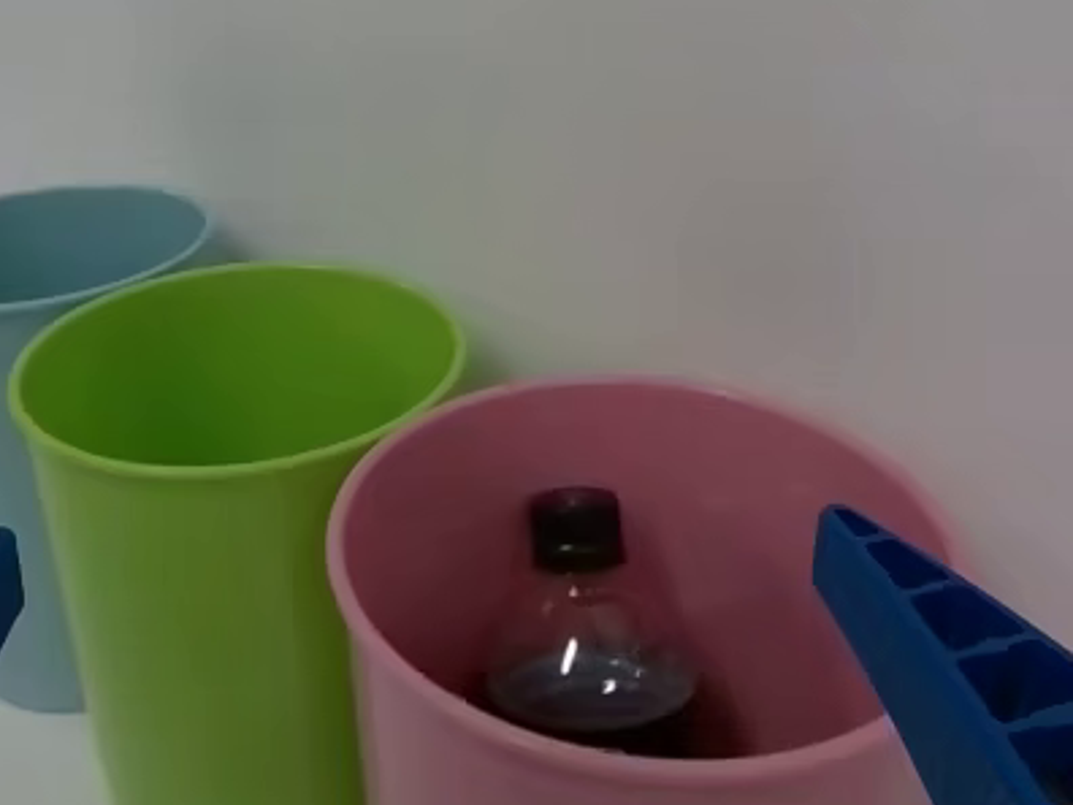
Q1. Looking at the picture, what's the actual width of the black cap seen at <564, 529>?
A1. Approximately 29 millimetres.

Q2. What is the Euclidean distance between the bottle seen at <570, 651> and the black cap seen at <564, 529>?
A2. approx 38 millimetres

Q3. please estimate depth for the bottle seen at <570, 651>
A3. Its depth is about 337 millimetres.

